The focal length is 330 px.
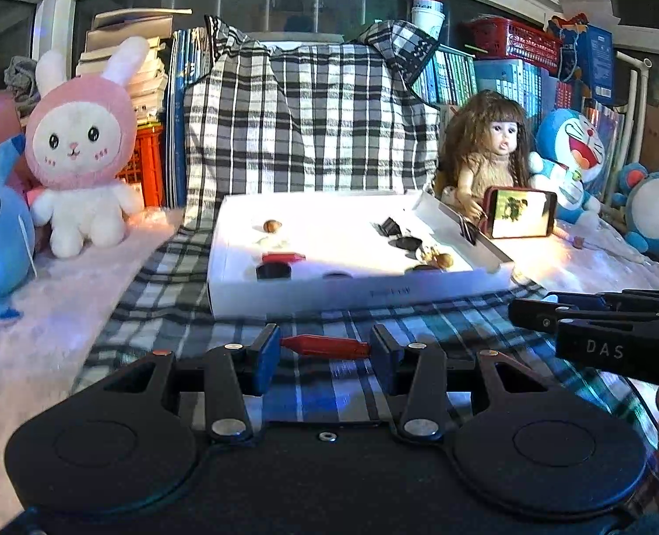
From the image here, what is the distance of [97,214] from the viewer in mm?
354

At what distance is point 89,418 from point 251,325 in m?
0.204

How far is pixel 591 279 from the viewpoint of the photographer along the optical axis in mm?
345

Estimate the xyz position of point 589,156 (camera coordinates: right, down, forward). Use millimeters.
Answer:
(510, -209, 466)

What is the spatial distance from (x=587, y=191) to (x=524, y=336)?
1.650ft

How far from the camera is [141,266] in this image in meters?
0.314

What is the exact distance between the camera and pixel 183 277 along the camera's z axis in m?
0.309

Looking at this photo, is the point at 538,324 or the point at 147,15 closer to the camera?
the point at 538,324

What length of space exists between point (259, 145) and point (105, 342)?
1.095 ft

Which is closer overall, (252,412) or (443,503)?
(443,503)

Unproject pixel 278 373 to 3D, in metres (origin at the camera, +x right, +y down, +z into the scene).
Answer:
(-0.035, 0.072, 0.216)

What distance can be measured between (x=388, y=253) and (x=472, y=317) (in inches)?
5.11

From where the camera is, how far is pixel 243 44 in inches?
17.17

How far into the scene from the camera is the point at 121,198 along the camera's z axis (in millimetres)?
387

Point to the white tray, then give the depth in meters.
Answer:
(284,294), 0.260 meters

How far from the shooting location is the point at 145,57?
1.099ft

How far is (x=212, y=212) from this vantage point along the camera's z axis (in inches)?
17.32

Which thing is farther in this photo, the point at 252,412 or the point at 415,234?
the point at 415,234
